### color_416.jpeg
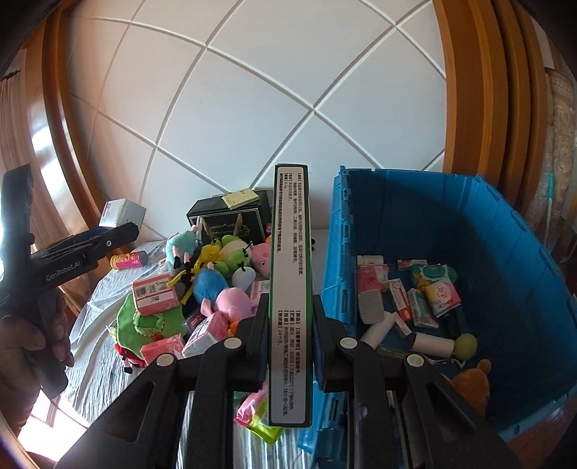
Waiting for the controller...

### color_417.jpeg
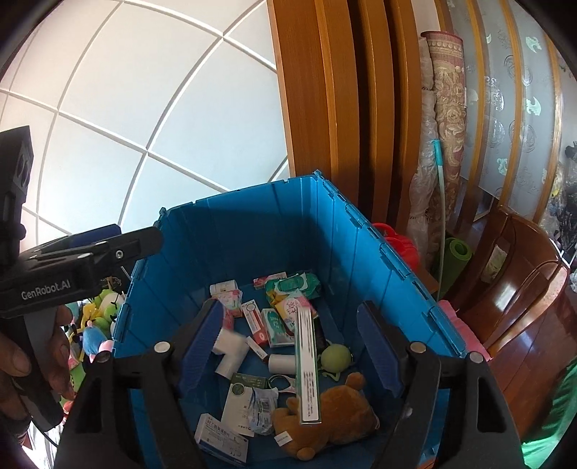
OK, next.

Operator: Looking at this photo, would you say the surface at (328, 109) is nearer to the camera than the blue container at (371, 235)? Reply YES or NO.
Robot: NO
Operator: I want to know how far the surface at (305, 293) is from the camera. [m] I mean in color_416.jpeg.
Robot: Roughly 0.105 m
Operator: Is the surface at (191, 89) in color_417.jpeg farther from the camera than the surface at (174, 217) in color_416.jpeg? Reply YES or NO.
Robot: NO
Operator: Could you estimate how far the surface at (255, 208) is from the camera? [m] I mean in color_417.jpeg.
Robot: Roughly 0.551 m
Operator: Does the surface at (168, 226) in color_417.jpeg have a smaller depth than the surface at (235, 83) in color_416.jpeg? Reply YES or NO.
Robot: YES
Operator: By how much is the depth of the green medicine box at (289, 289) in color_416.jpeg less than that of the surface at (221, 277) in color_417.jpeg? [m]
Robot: 0.539 m
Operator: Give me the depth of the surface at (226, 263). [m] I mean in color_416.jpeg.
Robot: Roughly 0.628 m
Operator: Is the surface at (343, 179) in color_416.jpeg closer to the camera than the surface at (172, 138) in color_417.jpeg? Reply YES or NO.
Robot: YES
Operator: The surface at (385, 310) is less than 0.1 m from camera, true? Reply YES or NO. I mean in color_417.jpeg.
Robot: NO
